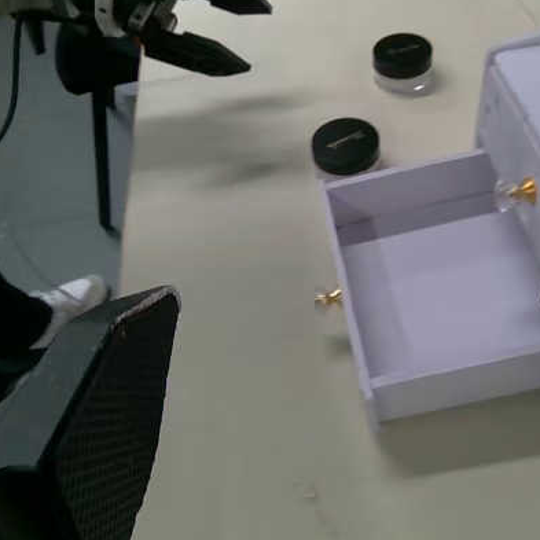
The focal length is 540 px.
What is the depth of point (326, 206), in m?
0.333
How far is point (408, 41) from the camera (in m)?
0.475
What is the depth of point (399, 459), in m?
0.290
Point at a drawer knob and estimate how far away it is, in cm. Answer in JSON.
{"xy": [511, 195], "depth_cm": 27.5}
